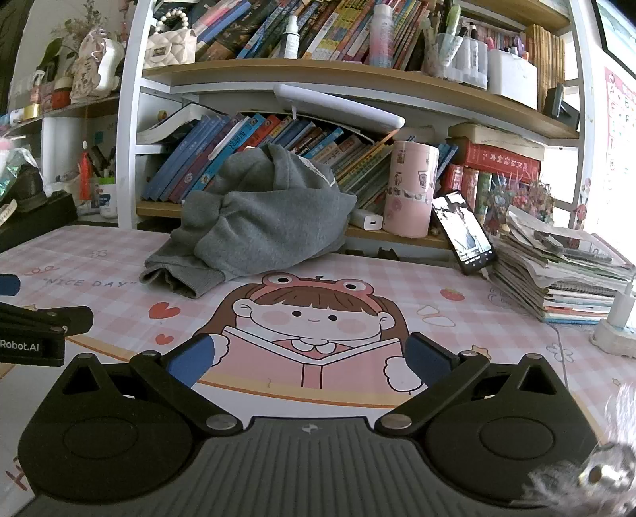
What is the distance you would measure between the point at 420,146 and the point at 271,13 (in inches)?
16.28

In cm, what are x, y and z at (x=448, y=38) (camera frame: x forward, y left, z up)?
(35.3, -24.2, 38.6)

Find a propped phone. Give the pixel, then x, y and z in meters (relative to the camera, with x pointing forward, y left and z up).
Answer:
(463, 232), at (0.486, -0.285, 0.059)

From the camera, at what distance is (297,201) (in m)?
0.387

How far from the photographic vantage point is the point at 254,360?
0.225 meters

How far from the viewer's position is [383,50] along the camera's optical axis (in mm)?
422

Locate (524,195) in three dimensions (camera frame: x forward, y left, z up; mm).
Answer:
(473, -442, 140)

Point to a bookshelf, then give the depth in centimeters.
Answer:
[358,83], 48.6 centimeters

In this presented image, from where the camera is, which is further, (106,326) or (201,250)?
(201,250)

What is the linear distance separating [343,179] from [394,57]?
27.3cm

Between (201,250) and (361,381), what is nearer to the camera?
(361,381)

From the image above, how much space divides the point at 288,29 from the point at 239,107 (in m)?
0.267

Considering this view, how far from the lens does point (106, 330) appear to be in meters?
0.228

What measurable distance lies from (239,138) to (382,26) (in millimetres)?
358

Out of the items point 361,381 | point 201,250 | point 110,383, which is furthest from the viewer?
point 201,250

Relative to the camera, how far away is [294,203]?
0.386 meters

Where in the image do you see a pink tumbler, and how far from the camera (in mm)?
(412, 190), 462 mm

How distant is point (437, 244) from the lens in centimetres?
49.7

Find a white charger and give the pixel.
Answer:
[620,314]

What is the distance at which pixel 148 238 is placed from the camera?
0.486 metres

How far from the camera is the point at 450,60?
0.370 metres
